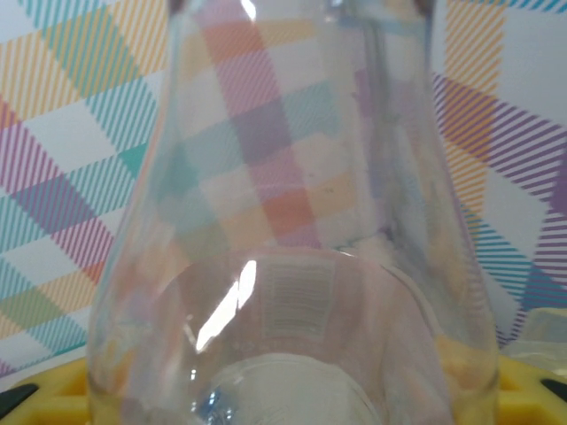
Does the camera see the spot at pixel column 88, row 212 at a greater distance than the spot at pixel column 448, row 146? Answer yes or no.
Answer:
yes
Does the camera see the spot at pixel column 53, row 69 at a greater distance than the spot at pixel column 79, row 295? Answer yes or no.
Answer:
no
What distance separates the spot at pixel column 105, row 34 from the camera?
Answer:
approx. 17.1 inches
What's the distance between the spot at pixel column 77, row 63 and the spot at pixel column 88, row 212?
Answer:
approx. 9.2 inches
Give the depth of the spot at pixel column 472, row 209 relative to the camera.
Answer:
approx. 19.0 inches
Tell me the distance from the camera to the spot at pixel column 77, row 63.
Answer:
approx. 17.5 inches
